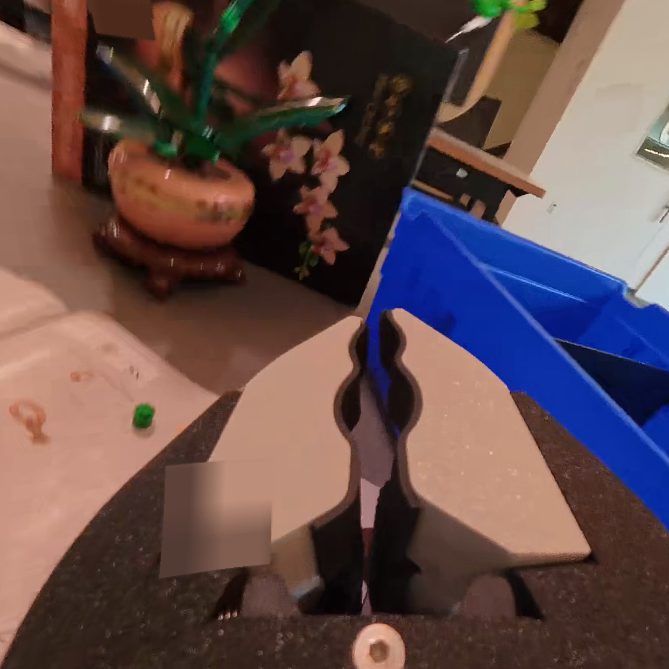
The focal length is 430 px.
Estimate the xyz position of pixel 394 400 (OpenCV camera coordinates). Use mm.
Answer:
(16, 16, 104)

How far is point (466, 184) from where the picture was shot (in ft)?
5.889

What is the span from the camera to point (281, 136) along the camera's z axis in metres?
0.314

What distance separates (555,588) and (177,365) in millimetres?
213

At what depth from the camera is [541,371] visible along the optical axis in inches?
5.24

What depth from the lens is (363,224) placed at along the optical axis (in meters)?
0.328

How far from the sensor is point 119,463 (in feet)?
0.585

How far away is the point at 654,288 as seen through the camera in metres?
4.218

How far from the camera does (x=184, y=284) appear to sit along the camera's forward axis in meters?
0.305

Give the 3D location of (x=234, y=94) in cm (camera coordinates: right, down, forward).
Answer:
(-6.3, -16.0, 31.0)

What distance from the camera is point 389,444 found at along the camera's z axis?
0.775 ft

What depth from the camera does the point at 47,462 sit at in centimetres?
17.0

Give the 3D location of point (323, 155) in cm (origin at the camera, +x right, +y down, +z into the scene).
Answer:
(-0.4, -12.5, 31.3)
